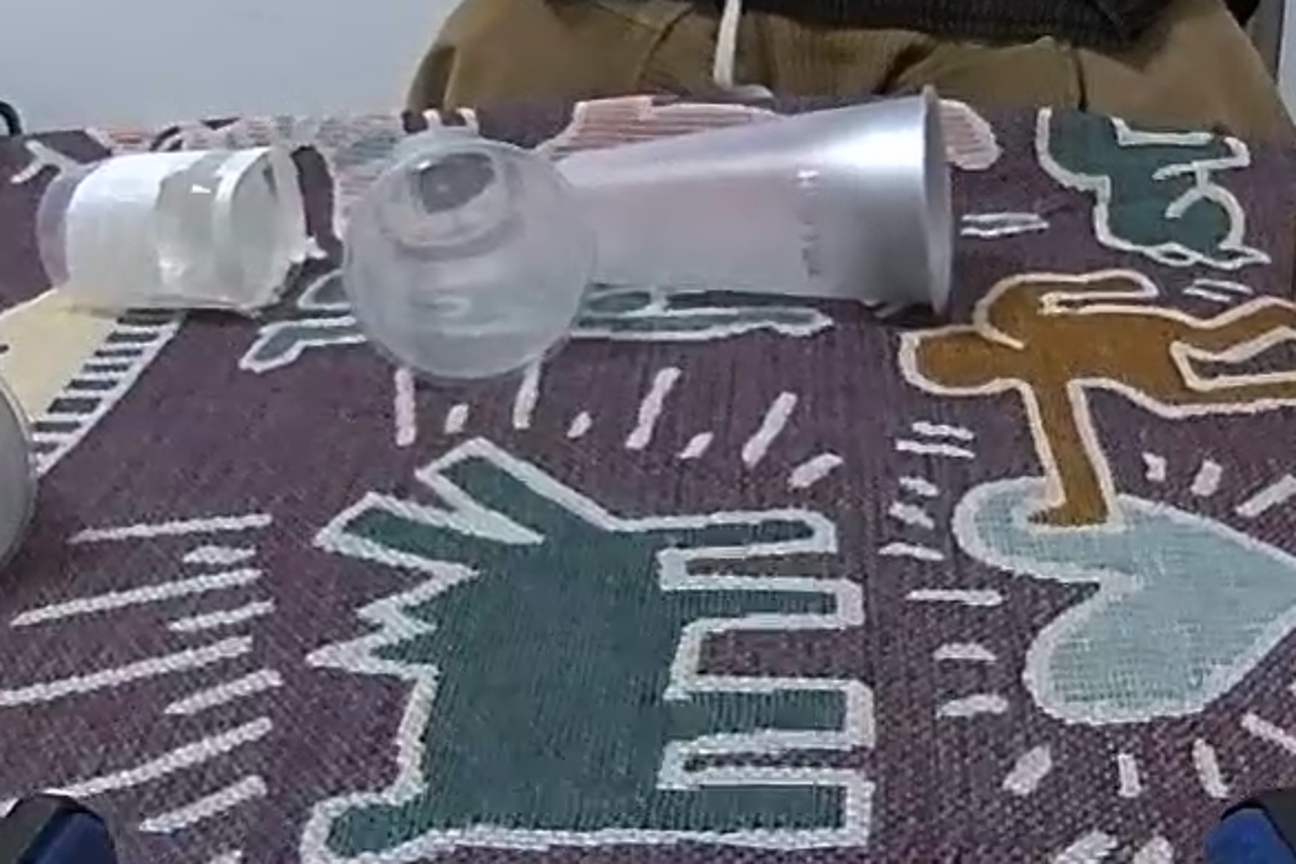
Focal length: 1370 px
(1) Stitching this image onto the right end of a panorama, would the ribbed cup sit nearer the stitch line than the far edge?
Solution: Yes
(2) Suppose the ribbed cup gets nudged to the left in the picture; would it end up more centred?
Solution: No
